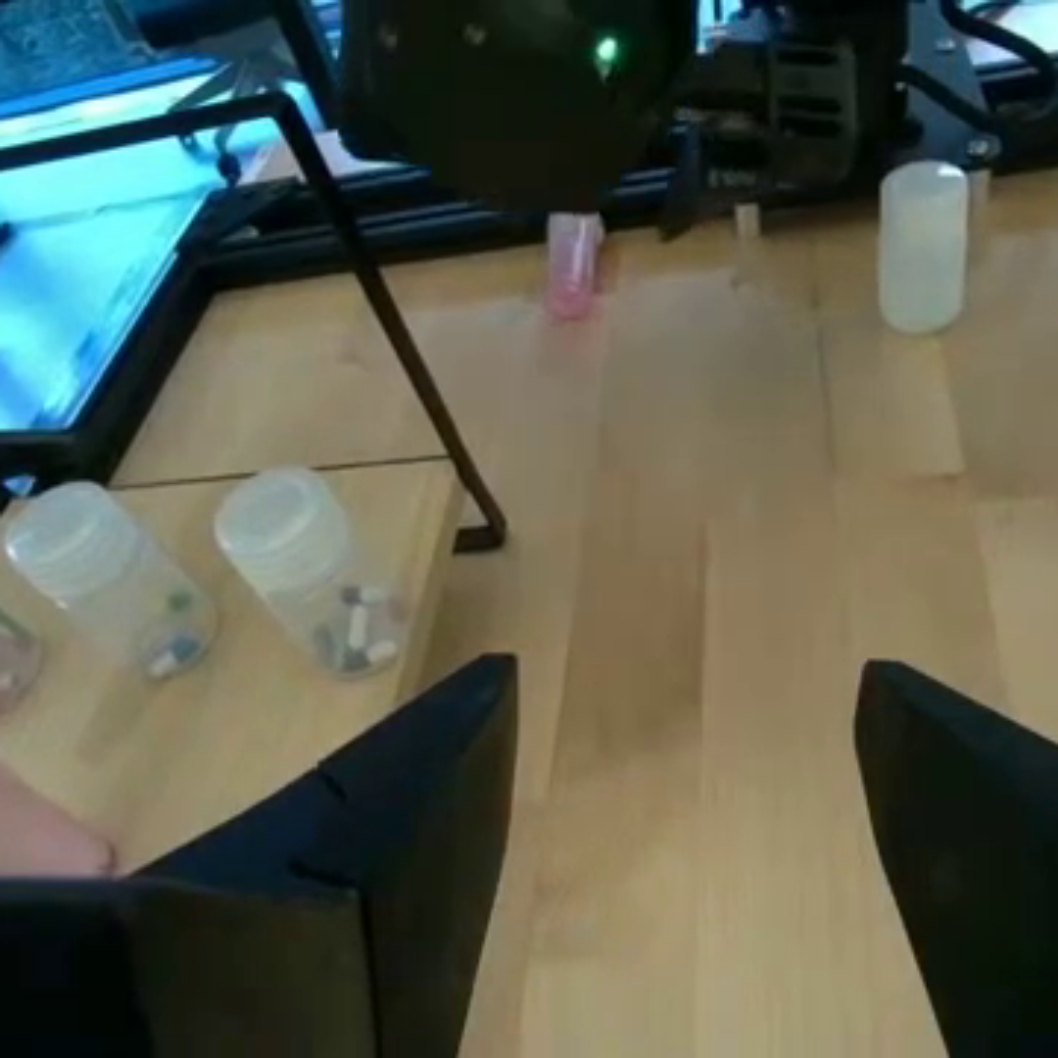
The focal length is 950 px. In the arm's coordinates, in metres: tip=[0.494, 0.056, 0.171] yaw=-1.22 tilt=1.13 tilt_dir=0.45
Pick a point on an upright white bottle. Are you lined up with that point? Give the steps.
Upright white bottle: at (921, 242)
Spot straight below the gripper: below the picture
Gap right in the picture ≈ 0.090 m
Gap up in the picture ≈ 0.269 m
Picture right, in the arm's axes = (cos(yaw), sin(yaw)) = (cos(-1.22), sin(-1.22)) = (0.344, -0.939)
Picture up, in the arm's axes = (-sin(yaw), cos(yaw)) = (0.939, 0.344)
Move = gap right × picture right + gap up × picture up = 0.090 × (0.344, -0.939) + 0.269 × (0.939, 0.344) = (0.284, 0.008) m
New position = tip + move = (0.494, 0.056) + (0.284, 0.008) = (0.778, 0.064) m
Length of the move = √(0.284² + 0.008²) = 0.284 m
Lined up (within 0.02 m)? 0.284 ≥ 0.02, so no
